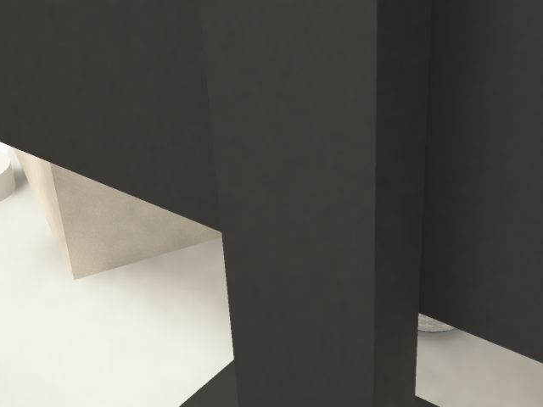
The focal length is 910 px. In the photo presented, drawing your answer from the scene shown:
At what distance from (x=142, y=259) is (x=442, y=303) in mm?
310

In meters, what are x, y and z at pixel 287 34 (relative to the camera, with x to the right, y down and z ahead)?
(0.004, -0.042, 0.225)

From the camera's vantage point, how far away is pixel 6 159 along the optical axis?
631mm

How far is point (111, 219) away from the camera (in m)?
0.530

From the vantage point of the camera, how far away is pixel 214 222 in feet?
1.056

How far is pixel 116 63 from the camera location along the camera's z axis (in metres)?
0.316

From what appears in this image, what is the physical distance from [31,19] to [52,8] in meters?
0.015

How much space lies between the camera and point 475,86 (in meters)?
0.229

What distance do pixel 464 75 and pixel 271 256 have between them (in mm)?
78

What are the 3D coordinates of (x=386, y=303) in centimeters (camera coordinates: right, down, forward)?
(3.2, 2.8, 25.6)

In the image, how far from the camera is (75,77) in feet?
1.099

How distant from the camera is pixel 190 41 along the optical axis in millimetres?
288

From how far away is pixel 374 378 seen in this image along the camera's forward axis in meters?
0.264

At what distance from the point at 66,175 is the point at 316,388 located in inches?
10.47

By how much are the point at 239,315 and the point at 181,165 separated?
6.0cm

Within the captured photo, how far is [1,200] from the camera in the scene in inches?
24.44

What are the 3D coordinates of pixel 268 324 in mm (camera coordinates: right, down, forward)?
(-1, 38, 284)
